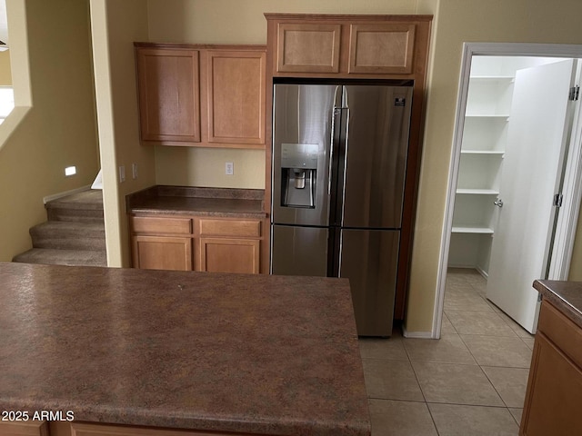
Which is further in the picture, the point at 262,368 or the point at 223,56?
the point at 223,56

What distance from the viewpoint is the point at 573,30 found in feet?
8.49

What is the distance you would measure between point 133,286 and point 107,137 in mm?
1733

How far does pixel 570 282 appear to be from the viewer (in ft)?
6.03

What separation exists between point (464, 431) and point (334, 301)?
1278 mm

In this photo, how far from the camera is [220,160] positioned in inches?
144

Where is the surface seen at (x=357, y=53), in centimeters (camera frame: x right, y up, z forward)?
(46, 114, 281)

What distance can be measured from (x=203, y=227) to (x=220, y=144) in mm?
699

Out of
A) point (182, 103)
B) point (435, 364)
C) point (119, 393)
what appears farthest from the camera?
point (182, 103)

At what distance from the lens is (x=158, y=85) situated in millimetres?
3256

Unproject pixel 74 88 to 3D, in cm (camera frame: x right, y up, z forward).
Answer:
(-241, 144, 455)

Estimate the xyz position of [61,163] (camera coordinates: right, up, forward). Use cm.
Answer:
(-242, 58, 430)

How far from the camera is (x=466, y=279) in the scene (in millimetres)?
4367

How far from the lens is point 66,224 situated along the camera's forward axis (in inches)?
151

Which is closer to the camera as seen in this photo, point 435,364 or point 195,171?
point 435,364

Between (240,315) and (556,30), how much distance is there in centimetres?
270

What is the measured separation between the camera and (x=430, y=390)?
2465 mm

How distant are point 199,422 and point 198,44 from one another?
3.07m

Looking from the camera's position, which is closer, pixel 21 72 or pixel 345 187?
pixel 345 187

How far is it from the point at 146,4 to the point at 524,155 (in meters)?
3.33

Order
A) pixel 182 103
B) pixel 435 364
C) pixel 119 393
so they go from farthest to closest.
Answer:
1. pixel 182 103
2. pixel 435 364
3. pixel 119 393

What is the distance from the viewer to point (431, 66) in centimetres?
272

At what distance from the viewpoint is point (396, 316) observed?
314cm
